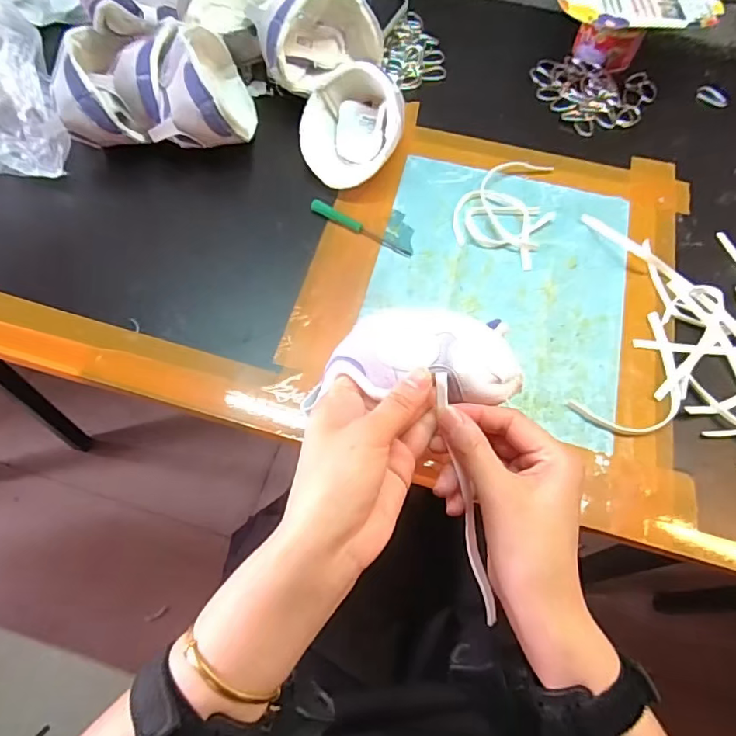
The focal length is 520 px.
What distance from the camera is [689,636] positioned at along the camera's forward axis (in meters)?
0.982

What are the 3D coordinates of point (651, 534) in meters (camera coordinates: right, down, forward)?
(0.186, 0.109, 0.340)

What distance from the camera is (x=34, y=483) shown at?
3.492 ft

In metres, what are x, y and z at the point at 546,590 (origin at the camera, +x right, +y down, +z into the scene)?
(0.090, 0.112, 0.261)

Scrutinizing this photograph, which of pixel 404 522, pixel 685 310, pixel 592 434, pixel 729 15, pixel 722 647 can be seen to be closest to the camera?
pixel 592 434

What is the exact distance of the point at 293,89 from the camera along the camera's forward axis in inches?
18.93

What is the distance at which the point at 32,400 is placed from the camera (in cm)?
99.9

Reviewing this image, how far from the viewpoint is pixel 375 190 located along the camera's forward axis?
0.469 m

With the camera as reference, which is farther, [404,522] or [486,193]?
[404,522]

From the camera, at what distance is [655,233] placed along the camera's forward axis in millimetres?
460

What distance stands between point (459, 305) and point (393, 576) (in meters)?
0.272

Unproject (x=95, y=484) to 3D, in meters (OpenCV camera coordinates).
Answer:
(-0.566, 0.243, 1.080)

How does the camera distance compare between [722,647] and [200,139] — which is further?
[722,647]

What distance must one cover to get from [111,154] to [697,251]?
548 mm

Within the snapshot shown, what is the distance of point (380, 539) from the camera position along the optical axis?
27.6 cm

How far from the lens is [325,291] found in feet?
1.379

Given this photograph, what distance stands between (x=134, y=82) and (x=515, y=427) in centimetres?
41.8

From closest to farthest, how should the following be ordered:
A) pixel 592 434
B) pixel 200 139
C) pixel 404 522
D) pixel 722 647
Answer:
pixel 592 434
pixel 200 139
pixel 404 522
pixel 722 647

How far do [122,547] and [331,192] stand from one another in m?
0.919

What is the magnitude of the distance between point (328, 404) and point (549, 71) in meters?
0.478

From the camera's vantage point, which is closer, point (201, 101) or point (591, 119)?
point (201, 101)

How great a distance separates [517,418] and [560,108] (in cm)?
39.5

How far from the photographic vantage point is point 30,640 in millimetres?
972
